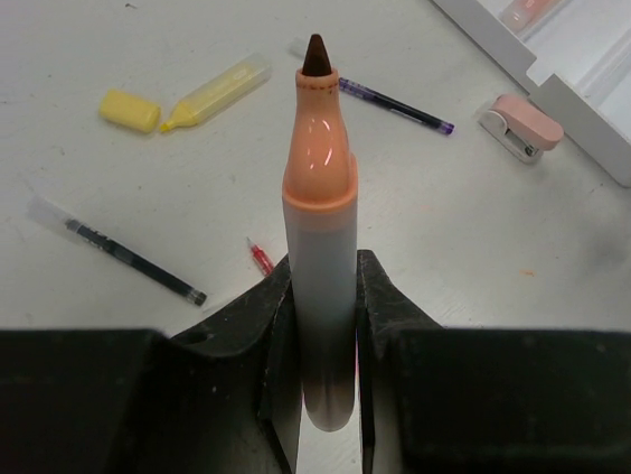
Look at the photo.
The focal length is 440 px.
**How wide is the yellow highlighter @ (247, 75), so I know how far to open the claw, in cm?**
Maybe 2.3 cm.

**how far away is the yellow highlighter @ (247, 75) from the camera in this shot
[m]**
0.365 m, roughly.

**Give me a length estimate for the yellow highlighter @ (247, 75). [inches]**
Somewhere around 4.1 in.

